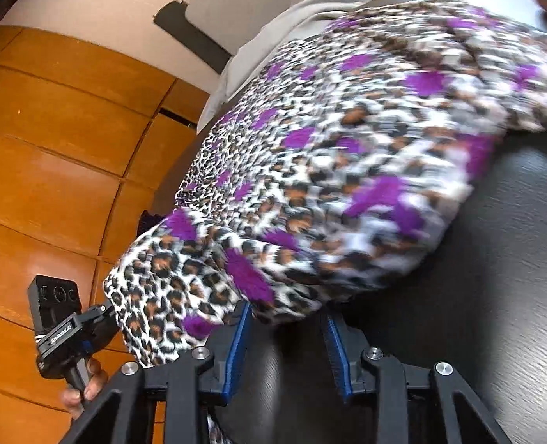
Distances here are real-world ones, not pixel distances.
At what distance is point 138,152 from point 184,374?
1261mm

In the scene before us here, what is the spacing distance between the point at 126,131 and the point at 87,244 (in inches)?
23.63

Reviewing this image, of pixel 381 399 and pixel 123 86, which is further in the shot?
pixel 123 86

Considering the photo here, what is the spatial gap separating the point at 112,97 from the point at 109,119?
153 millimetres

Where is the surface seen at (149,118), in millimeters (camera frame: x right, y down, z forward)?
(-679, -579, 1117)

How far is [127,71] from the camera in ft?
3.43

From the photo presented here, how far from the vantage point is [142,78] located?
1.11 metres

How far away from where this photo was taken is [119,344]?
2.526 feet

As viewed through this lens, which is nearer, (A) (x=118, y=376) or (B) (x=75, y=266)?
(A) (x=118, y=376)

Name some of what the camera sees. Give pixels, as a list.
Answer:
- wooden floor [51,147]

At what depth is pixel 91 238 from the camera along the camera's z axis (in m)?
0.83

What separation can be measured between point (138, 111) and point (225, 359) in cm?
140.9

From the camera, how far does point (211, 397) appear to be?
5.8 centimetres

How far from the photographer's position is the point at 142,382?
5.9cm

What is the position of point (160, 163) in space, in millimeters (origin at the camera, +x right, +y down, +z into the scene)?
(-583, -311, 1137)

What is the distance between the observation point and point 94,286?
2.616 ft

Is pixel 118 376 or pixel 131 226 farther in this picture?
pixel 131 226

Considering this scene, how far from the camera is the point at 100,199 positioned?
0.89m
